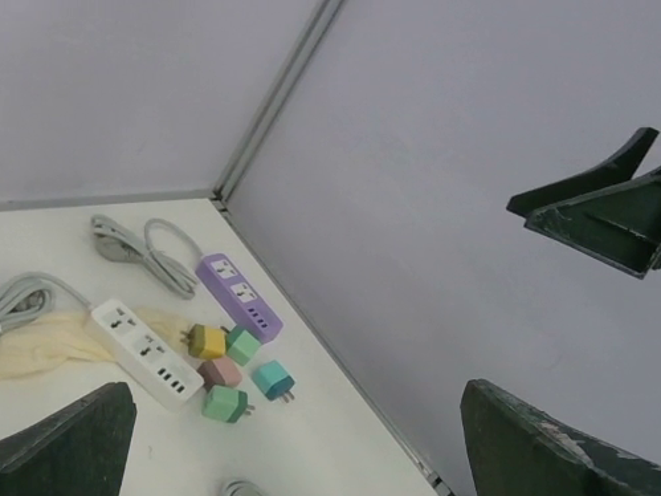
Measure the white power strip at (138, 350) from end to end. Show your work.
Physical span ≈ 15.7 cm
Edge pixels: (94, 308), (188, 397)
Span in the image = √((188 − 94)² + (397 − 308)²) = 129 px
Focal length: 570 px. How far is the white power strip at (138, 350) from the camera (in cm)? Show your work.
Distance = focal length × physical span ÷ span in the image = 570 × 15.7 ÷ 129 = 69.4 cm
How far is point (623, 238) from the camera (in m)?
0.37
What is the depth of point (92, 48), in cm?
68.6
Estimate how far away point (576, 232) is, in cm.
37.5
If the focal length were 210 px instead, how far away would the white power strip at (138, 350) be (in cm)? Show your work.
Distance = focal length × physical span ÷ span in the image = 210 × 15.7 ÷ 129 = 25.6 cm
